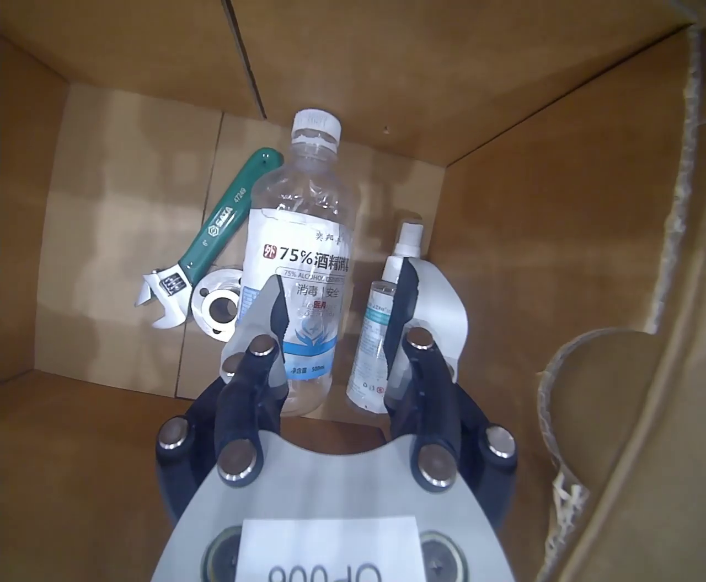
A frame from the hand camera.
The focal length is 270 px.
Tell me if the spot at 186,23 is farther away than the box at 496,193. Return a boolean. False
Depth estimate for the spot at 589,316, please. 8.0 centimetres.
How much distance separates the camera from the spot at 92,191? 18.5 centimetres.
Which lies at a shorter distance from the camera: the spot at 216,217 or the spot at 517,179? The spot at 517,179.
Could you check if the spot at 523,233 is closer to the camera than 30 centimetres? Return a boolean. True
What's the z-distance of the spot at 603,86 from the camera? 8.1 centimetres.
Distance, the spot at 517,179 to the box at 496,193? 1.4 centimetres.
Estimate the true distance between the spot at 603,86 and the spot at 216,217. 21.1 centimetres.
